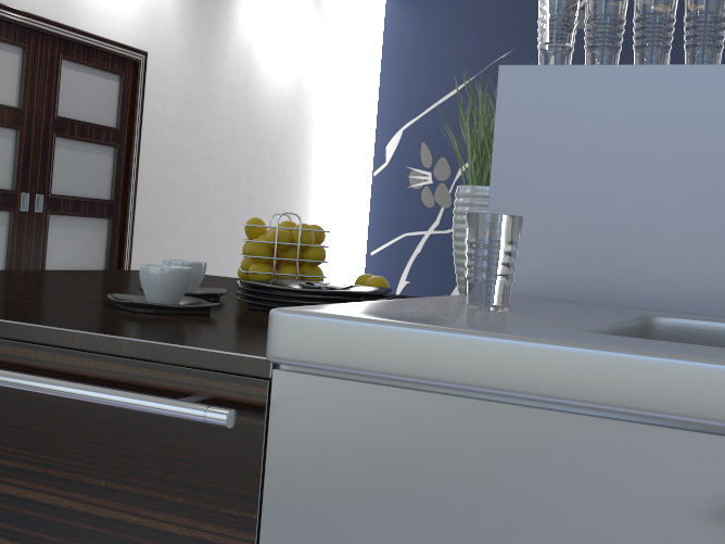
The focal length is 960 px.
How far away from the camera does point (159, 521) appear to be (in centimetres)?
108

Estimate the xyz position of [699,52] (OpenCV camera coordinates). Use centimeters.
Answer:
(54, -35, 152)

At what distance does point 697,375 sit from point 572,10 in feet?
3.16

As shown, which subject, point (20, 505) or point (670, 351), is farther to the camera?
point (20, 505)

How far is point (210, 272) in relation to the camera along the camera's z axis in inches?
277

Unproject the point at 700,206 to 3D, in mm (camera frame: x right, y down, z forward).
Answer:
(529, -102, 1502)

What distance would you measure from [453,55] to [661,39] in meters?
7.02

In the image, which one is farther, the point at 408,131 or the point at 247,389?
the point at 408,131

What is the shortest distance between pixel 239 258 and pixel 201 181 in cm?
80

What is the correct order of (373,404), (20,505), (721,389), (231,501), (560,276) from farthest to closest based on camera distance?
(560,276)
(20,505)
(231,501)
(373,404)
(721,389)

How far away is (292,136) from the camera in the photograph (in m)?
7.95

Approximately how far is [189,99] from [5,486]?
18.6 ft

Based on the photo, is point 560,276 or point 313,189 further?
point 313,189

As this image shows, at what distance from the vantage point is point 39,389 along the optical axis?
1.08 m

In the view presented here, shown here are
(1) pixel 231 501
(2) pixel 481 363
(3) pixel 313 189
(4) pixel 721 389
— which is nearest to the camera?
(4) pixel 721 389

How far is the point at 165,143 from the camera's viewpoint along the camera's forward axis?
6.41m

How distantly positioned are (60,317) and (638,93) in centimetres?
95

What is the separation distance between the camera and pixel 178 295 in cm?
145

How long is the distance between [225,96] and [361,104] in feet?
7.68

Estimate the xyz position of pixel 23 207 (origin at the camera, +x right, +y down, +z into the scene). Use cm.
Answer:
(-189, -36, 535)

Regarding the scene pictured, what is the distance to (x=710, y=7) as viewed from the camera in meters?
1.51

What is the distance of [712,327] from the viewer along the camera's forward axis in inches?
54.9

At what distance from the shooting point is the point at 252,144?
7.40 m
